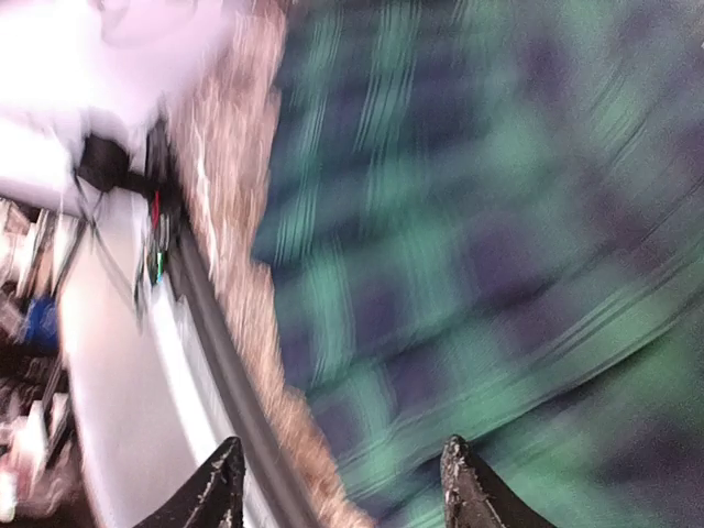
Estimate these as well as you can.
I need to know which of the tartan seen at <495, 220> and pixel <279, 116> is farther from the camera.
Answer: I'd go with pixel <279, 116>.
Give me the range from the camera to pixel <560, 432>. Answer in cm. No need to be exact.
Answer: It's 17 centimeters away.
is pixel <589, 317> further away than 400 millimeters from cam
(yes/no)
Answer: No
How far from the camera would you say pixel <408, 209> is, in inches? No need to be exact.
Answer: Roughly 10 inches from the viewpoint.
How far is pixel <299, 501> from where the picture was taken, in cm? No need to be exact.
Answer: 27 centimeters.
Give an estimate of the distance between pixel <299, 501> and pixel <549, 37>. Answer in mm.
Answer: They're about 416 millimeters apart.
